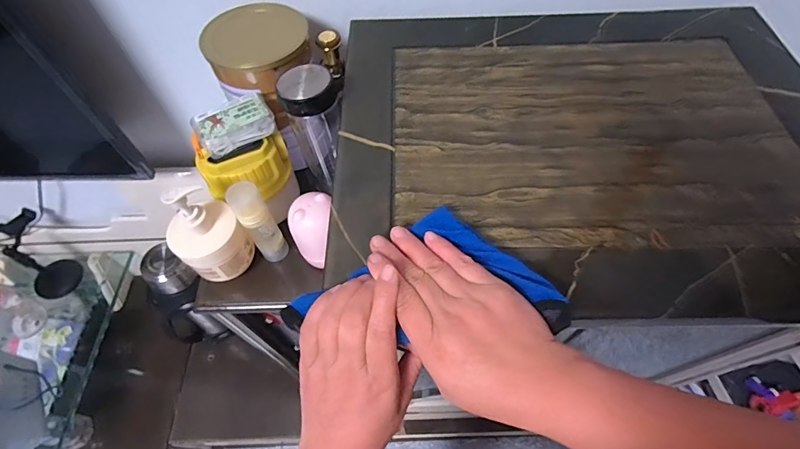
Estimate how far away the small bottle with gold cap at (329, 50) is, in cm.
53.1
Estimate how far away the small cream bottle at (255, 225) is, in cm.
47.5
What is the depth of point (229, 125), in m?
0.443
